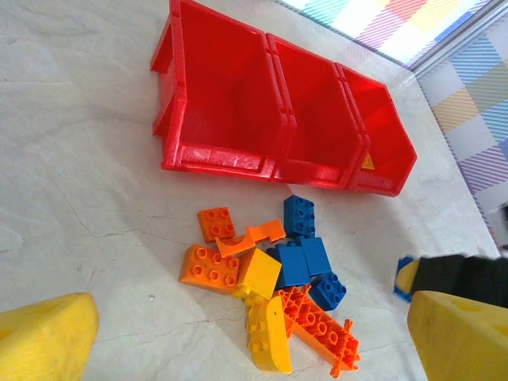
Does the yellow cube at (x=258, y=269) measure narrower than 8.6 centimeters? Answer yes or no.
Yes.

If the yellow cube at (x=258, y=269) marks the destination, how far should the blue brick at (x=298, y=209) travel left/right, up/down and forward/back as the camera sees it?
Left 4.9 centimeters; down 5.1 centimeters; back 7.2 centimeters.

